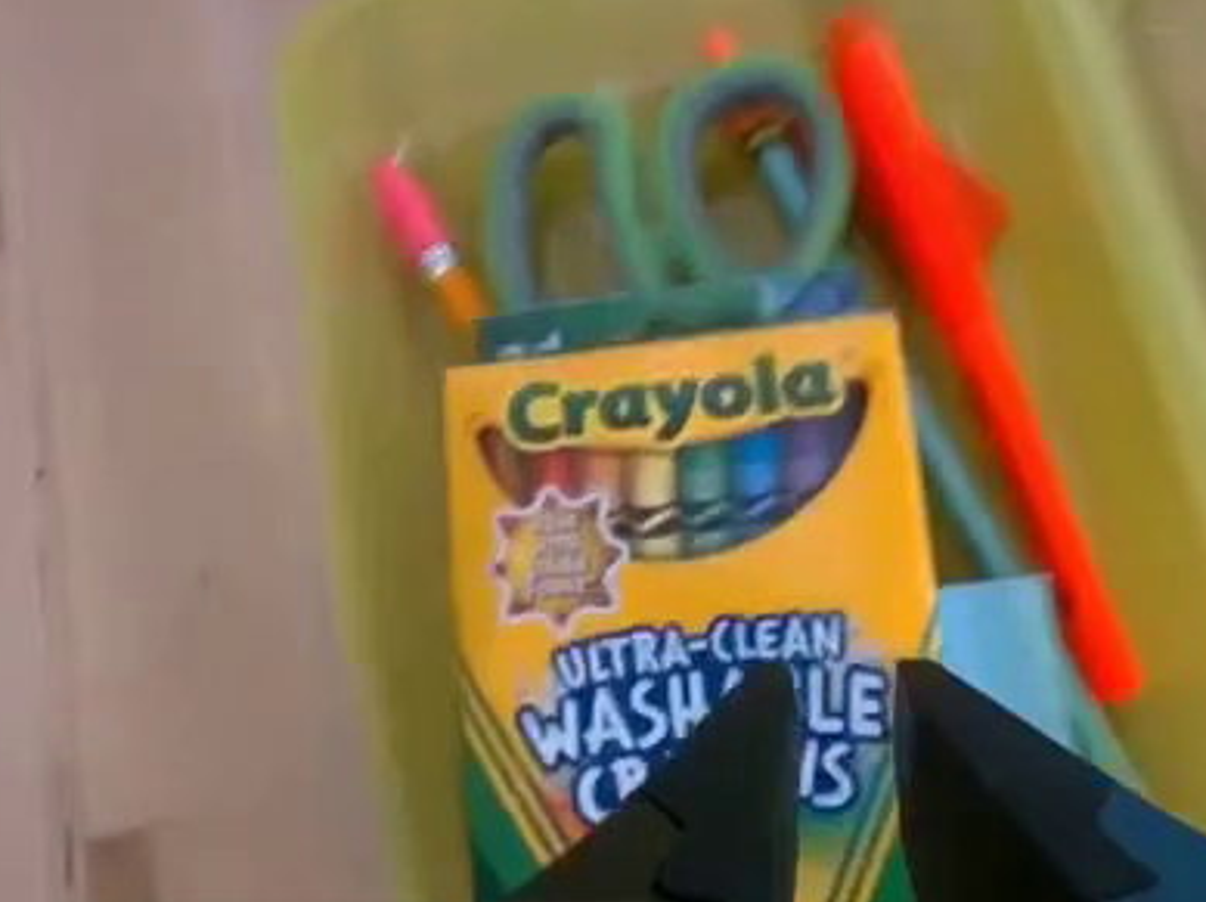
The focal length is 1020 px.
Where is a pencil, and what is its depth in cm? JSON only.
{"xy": [426, 234], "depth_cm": 19.9}
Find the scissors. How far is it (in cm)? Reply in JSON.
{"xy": [665, 172], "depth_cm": 19.8}
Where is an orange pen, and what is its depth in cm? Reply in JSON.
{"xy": [978, 342], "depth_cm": 19.2}
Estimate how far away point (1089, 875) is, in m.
0.063
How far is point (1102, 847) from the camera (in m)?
0.066
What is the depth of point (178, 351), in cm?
21.2
